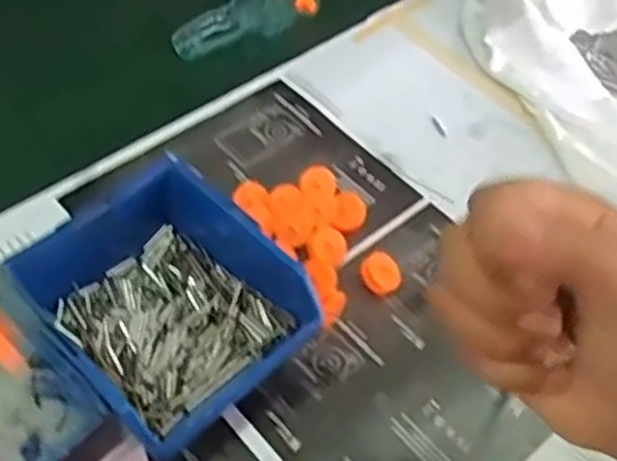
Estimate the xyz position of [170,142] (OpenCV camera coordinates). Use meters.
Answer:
(-0.091, -0.058, 0.508)

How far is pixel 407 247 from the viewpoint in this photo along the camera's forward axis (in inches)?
18.80

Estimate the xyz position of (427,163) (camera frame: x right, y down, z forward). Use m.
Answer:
(0.079, -0.044, 0.511)

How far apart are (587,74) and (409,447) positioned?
1.045 ft

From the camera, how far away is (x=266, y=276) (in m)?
0.405

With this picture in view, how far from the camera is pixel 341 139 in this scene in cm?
52.5

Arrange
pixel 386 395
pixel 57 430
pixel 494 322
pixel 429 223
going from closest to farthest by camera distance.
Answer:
pixel 494 322, pixel 57 430, pixel 386 395, pixel 429 223

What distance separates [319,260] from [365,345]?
0.178ft

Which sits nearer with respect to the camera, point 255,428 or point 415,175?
point 255,428

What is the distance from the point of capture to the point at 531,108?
54.7 centimetres

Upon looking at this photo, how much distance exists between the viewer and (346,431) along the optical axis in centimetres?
39.5

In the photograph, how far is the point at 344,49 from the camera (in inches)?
22.63

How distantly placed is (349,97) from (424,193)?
96 millimetres

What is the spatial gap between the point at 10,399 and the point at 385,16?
15.62 inches

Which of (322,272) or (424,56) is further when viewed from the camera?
(424,56)

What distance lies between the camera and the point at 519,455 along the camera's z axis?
0.389 metres

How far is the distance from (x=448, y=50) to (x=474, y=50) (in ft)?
0.065

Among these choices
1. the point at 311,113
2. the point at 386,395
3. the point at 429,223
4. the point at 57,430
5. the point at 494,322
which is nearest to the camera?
the point at 494,322

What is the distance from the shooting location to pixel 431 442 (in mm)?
395

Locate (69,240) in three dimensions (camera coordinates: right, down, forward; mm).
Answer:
(-125, 5, 403)

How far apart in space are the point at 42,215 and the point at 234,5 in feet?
0.819

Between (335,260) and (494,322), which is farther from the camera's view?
(335,260)

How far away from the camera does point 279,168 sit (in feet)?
1.644
